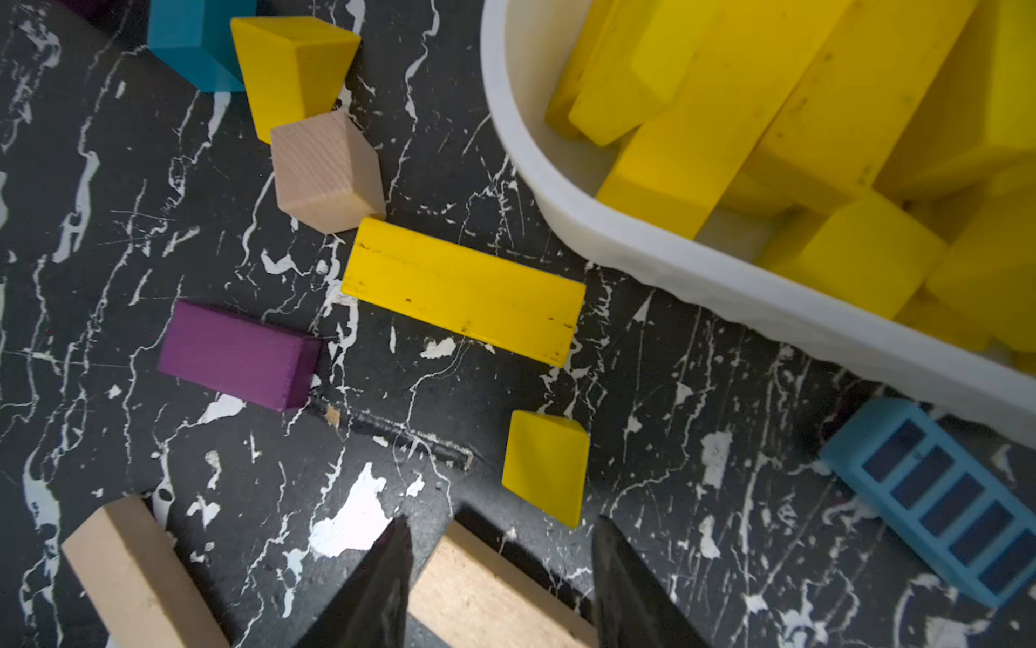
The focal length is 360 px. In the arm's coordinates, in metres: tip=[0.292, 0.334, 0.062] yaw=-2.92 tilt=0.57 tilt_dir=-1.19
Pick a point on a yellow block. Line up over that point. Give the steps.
Yellow block: at (451, 287)
Spot straight below the gripper: (515, 490)
Gap right in the picture ≈ -0.023 m
Gap up in the picture ≈ 0.069 m
Picture right, in the arm's axes = (cos(yaw), sin(yaw)) = (cos(-2.92), sin(-2.92)) = (-0.976, -0.220)
Picture up, in the arm's axes = (-sin(yaw), cos(yaw)) = (0.220, -0.976)
Move = gap right × picture right + gap up × picture up = -0.023 × (-0.976, -0.220) + 0.069 × (0.220, -0.976) = (0.038, -0.062) m
Target = tip + move = (0.292, 0.334) + (0.038, -0.062) = (0.330, 0.272) m
Distance to move = √(0.038² + (-0.062)²) = 0.073 m
Lined up before the move (within 0.02 m)? 0.073 ≥ 0.02, so no
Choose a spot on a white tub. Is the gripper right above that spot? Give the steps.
White tub: at (872, 343)
Spot straight below the gripper: (515, 490)
Gap right in the picture ≈ 0.076 m
Gap up in the picture ≈ 0.046 m
Picture right, in the arm's axes = (cos(yaw), sin(yaw)) = (cos(-2.92), sin(-2.92)) = (-0.976, -0.220)
Picture up, in the arm's axes = (-sin(yaw), cos(yaw)) = (0.220, -0.976)
Move = gap right × picture right + gap up × picture up = 0.076 × (-0.976, -0.220) + 0.046 × (0.220, -0.976) = (-0.064, -0.062) m
Target = tip + move = (0.292, 0.334) + (-0.064, -0.062) = (0.228, 0.272) m
Distance to move = √((-0.064)² + (-0.062)²) = 0.089 m
Lined up (within 0.02 m)? 0.089 ≥ 0.02, so no
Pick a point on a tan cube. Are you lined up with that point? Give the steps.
Tan cube: at (325, 160)
Spot straight below the gripper: (515, 490)
Gap right in the picture ≈ -0.066 m
Gap up in the picture ≈ 0.108 m
Picture right, in the arm's axes = (cos(yaw), sin(yaw)) = (cos(-2.92), sin(-2.92)) = (-0.976, -0.220)
Picture up, in the arm's axes = (-sin(yaw), cos(yaw)) = (0.220, -0.976)
Move = gap right × picture right + gap up × picture up = -0.066 × (-0.976, -0.220) + 0.108 × (0.220, -0.976) = (0.088, -0.091) m
Target = tip + move = (0.292, 0.334) + (0.088, -0.091) = (0.380, 0.243) m
Distance to move = √(0.088² + (-0.091)²) = 0.127 m
Lined up (within 0.02 m)? 0.127 ≥ 0.02, so no
